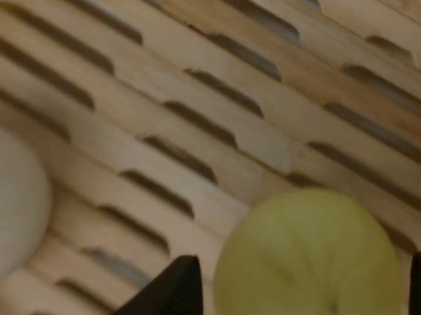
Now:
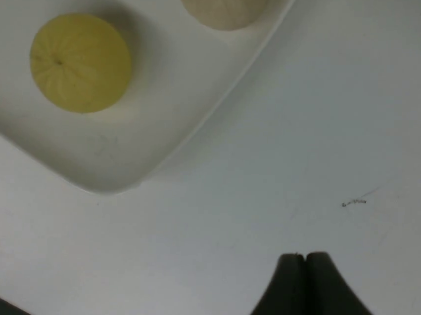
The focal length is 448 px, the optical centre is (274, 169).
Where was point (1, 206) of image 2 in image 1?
out of view
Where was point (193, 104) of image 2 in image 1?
out of view
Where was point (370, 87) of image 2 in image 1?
out of view
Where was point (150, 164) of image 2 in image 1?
out of view
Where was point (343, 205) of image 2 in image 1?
out of view
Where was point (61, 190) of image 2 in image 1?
out of view
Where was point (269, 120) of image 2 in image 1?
out of view
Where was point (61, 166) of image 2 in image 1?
out of view
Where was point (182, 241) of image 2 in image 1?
out of view
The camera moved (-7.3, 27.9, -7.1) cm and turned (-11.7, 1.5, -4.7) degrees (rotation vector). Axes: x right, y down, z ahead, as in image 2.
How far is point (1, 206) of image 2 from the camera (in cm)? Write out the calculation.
Same point in image 1: out of view, so can't triangulate
Depth by eye ≈ 30.2 cm
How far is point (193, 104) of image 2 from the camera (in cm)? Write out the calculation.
Same point in image 1: out of view, so can't triangulate
Depth by eye ≈ 28.3 cm
